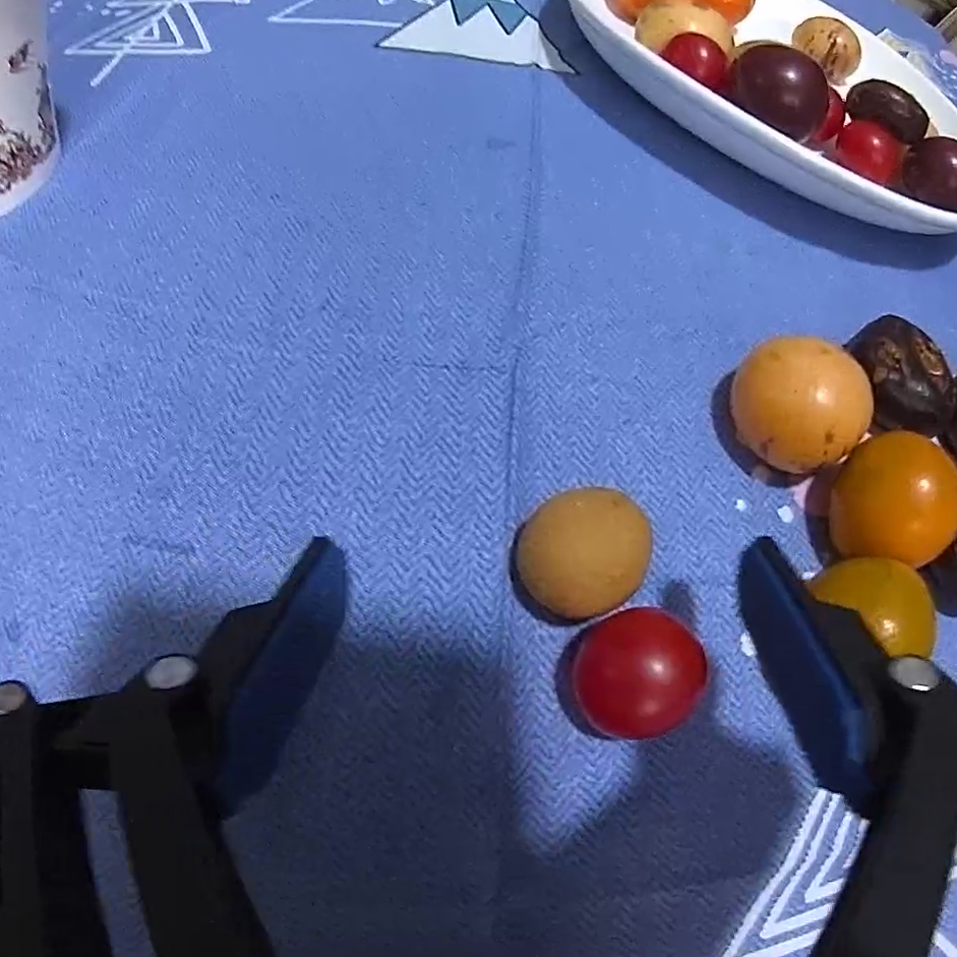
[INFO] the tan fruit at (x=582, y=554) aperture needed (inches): 1.2
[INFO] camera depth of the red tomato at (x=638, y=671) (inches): 4.2
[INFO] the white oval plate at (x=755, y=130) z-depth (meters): 0.195
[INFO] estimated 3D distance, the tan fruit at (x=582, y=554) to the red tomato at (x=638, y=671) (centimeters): 2.6
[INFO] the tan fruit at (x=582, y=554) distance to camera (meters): 0.120
